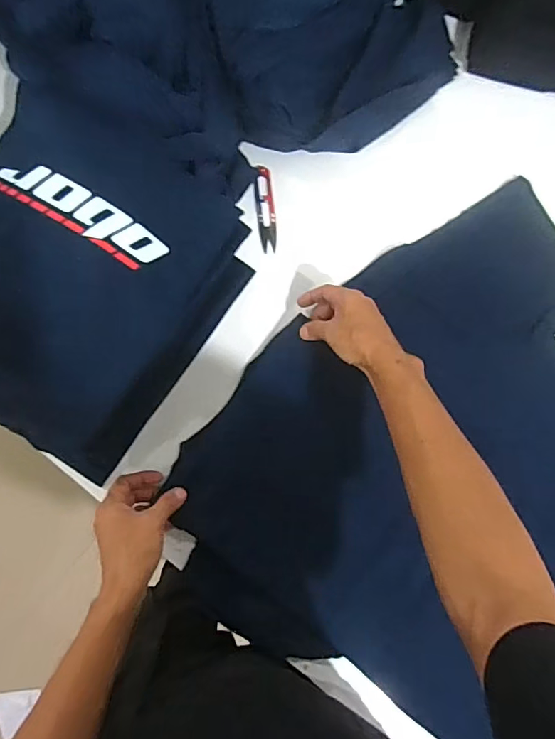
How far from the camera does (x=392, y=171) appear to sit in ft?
2.24

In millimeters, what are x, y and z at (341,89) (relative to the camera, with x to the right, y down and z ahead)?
(87, -391, 656)

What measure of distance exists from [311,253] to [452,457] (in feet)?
1.12

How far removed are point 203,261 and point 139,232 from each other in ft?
0.34

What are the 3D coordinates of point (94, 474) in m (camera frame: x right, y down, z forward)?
(-0.220, 0.126, 0.548)

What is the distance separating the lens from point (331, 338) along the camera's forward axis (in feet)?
1.79

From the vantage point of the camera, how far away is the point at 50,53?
20.23 inches

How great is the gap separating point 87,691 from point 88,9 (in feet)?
2.28

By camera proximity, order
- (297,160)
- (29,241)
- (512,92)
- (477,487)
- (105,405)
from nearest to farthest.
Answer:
(477,487) < (29,241) < (105,405) < (297,160) < (512,92)

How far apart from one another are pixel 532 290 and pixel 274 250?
36.9 centimetres

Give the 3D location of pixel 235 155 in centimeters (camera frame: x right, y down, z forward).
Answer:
(-5.7, -28.2, 61.3)

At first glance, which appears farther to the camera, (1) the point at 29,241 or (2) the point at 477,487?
(1) the point at 29,241

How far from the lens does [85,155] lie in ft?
1.79

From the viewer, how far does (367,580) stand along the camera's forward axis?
0.58m

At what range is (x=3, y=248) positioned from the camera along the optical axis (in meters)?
0.48

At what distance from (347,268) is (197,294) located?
8.31 inches

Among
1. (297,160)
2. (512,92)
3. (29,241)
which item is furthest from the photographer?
(512,92)

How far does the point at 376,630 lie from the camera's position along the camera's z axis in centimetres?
56.6

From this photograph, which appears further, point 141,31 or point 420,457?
point 141,31

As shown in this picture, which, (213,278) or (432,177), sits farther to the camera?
(432,177)

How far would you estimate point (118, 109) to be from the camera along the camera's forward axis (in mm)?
542

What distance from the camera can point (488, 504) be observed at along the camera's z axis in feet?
1.27

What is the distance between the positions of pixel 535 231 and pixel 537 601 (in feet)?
1.72
